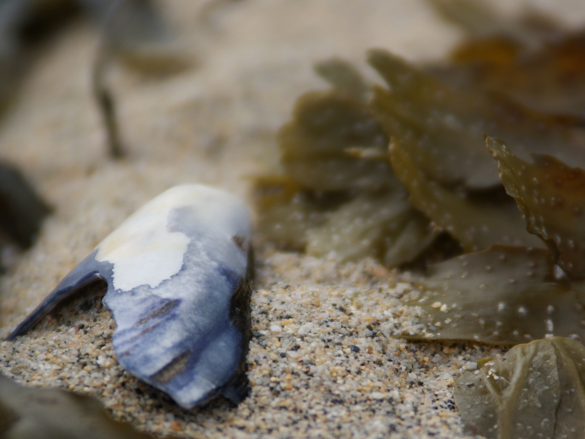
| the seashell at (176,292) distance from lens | 104 millimetres |
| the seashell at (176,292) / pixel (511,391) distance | 55 millimetres |
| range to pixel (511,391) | 104 millimetres |
